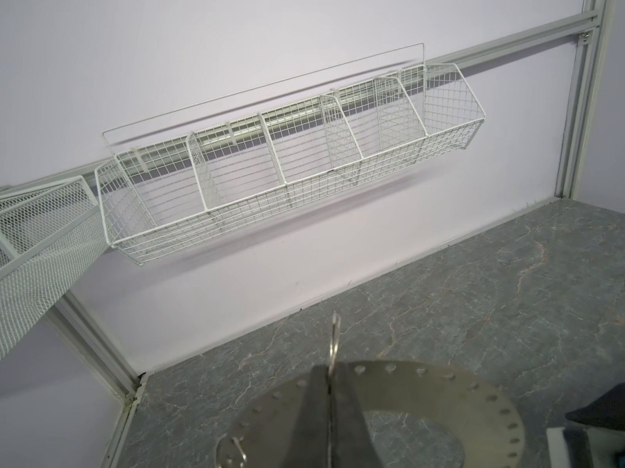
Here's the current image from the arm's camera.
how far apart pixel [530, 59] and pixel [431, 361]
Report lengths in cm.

65.0

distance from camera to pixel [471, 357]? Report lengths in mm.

407

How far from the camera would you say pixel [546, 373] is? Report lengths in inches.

14.0

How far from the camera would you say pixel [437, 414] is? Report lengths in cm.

9.6

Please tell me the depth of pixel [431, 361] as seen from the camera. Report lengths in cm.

41.9

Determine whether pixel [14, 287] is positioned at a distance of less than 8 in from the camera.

no

